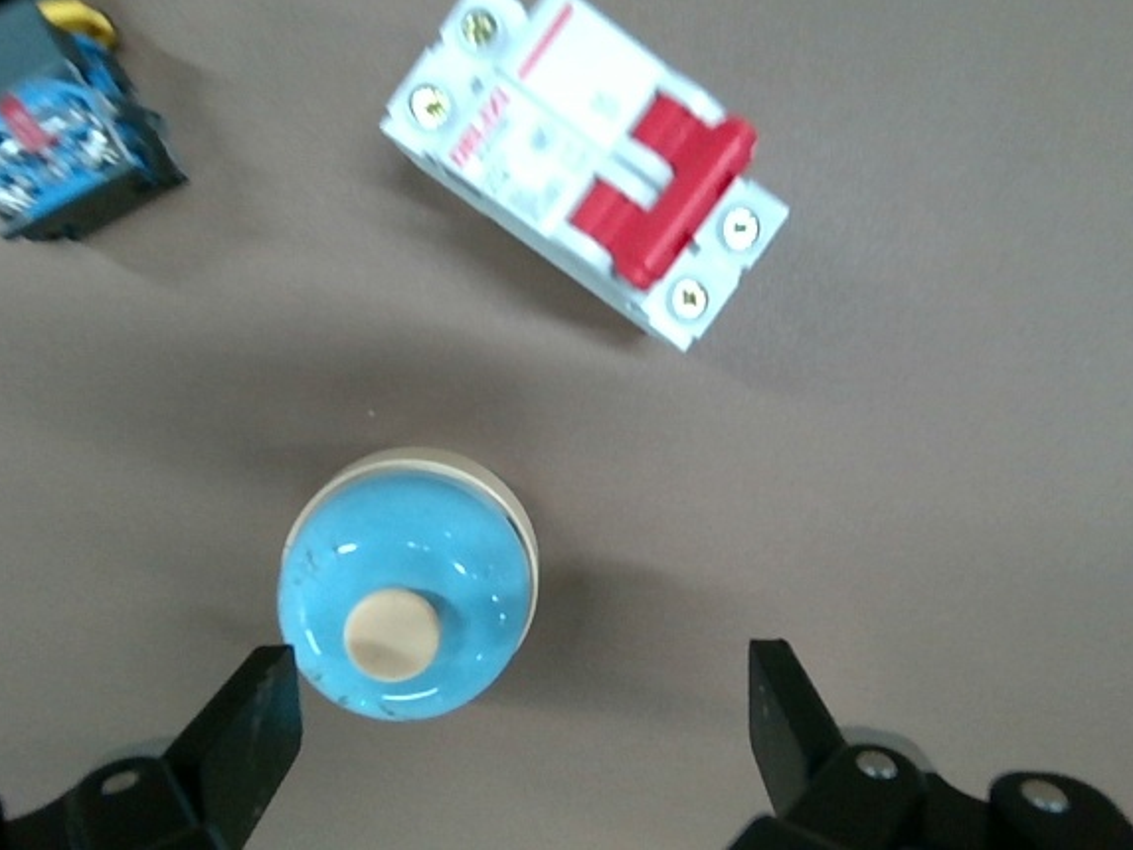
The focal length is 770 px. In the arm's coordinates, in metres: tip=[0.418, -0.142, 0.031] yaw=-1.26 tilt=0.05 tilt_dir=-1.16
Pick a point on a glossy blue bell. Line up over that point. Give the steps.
Glossy blue bell: at (406, 584)
Spot straight below the gripper: (523, 633)
Error right in the picture ≈ -0.025 m
Error up in the picture ≈ 0.016 m
Picture right, in the arm's axes = (cos(yaw), sin(yaw)) = (cos(-1.26), sin(-1.26)) = (0.306, -0.952)
Picture up, in the arm's axes = (-sin(yaw), cos(yaw)) = (0.952, 0.306)
Move = error right × picture right + error up × picture up = -0.025 × (0.306, -0.952) + 0.016 × (0.952, 0.306) = (0.008, 0.029) m
Goal = tip + move = (0.418, -0.142) + (0.008, 0.029) = (0.426, -0.113) m
Length of the move = √(0.008² + 0.029²) = 0.030 m
Lined up before the move (within 0.02 m)? 0.030 ≥ 0.02, so no
